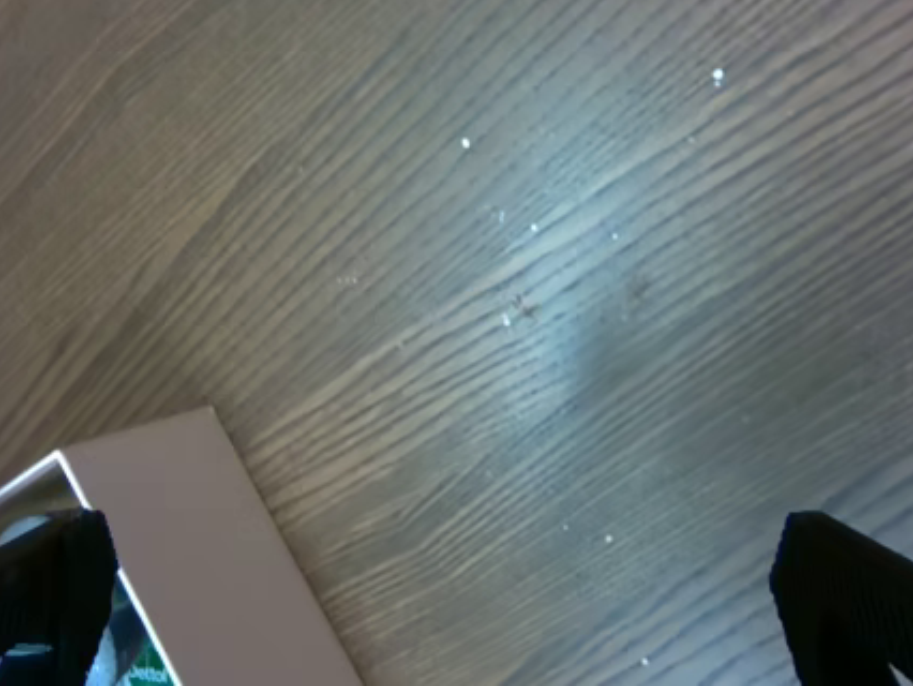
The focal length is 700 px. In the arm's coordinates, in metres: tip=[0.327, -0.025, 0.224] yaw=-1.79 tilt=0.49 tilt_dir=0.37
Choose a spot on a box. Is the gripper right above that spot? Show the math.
Box: at (183, 537)
Where the gripper would land: (582, 361)
Offset right in the image ~ -0.170 m
Offset up in the image ~ -0.080 m
Image right, in the arm's axes = (cos(yaw), sin(yaw)) = (cos(-1.79), sin(-1.79)) = (-0.217, -0.976)
Image up, in the arm's axes = (-sin(yaw), cos(yaw)) = (0.976, -0.217)
Move = offset right * image right + offset up * image up = -0.170 * (-0.217, -0.976) + (-0.080) * (0.976, -0.217) = (-0.041, 0.183) m
Target = tip + move = (0.327, -0.025) + (-0.041, 0.183) = (0.286, 0.158) m
Length of the move = sqrt((-0.041)**2 + 0.183**2) = 0.188 m
Lined up (within 0.02 m)? 0.188 >= 0.02, so no
